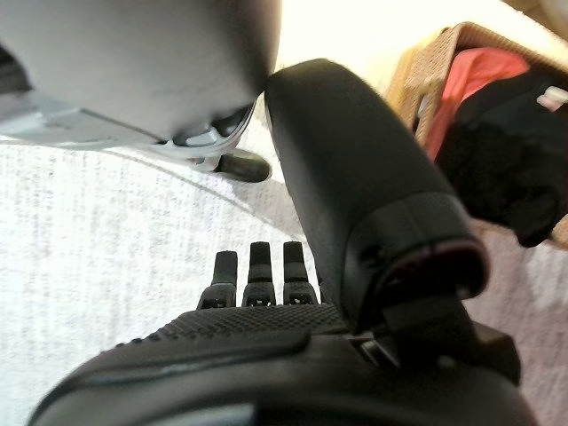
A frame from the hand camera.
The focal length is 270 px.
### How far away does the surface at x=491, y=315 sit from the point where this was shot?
94.4 cm.

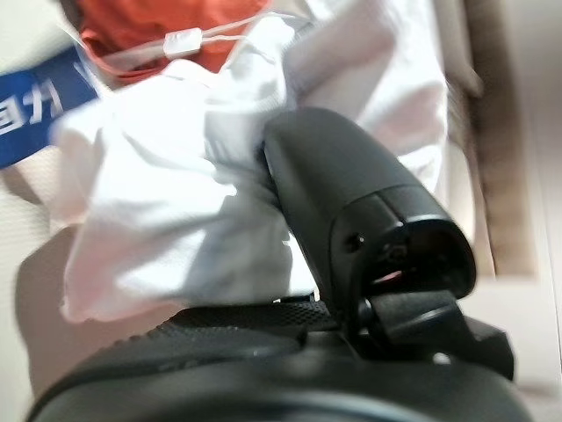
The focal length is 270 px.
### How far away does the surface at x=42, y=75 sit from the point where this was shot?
20.7 cm.

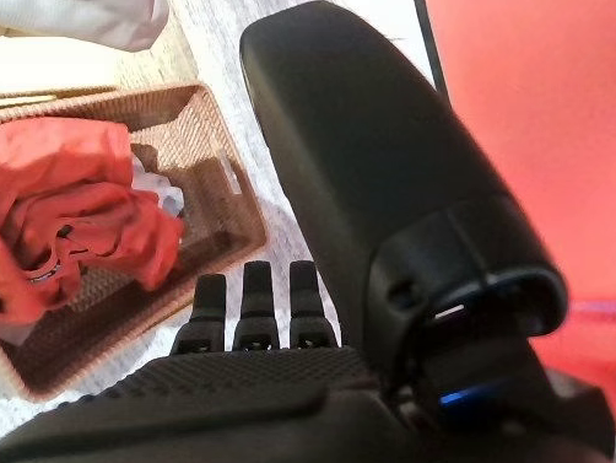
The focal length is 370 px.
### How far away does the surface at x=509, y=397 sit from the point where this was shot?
5.2 cm.

